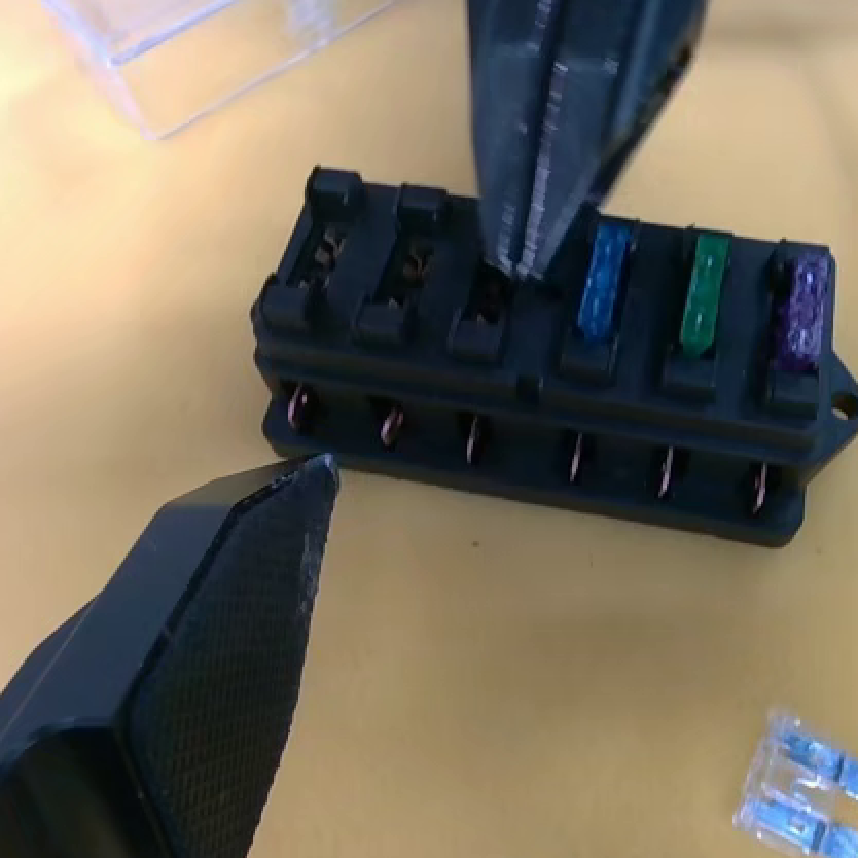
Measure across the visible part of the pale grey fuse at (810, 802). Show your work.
Real span: about 1.6 cm
Edge pixels: (795, 851), (829, 743)
Span in the image = sqrt((829 - 795)^2 + (851 - 743)^2) = 113 px
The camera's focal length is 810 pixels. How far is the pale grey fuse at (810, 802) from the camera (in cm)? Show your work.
Distance from the camera = focal length * real span / span in the image = 810 * 1.6 / 113 = 11.5 cm
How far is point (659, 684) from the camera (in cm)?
12.8
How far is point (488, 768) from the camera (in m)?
0.12
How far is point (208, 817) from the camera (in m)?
0.07
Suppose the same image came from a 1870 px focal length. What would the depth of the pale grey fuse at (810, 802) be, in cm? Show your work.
Distance from the camera = focal length * real span / span in the image = 1870 * 1.6 / 113 = 26.5 cm
